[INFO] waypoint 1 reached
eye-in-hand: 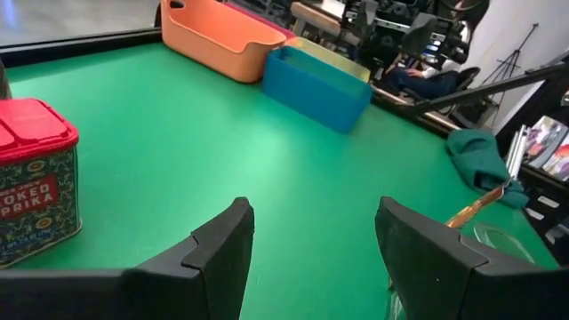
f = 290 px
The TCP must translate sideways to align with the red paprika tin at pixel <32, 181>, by 14.7 cm left.
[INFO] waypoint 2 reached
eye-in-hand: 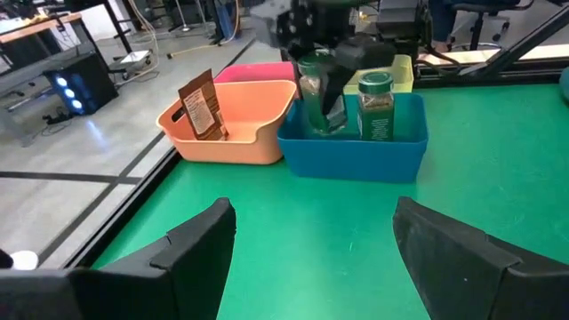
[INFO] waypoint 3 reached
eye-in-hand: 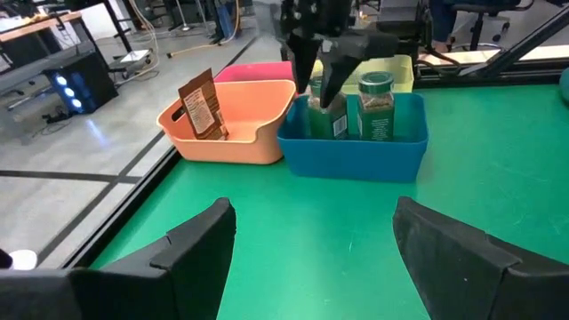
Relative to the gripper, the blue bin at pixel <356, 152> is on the right.
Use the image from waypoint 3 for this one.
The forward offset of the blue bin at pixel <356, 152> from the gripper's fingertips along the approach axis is 24.9 cm.
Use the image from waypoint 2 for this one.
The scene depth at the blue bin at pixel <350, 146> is 35.7 cm.
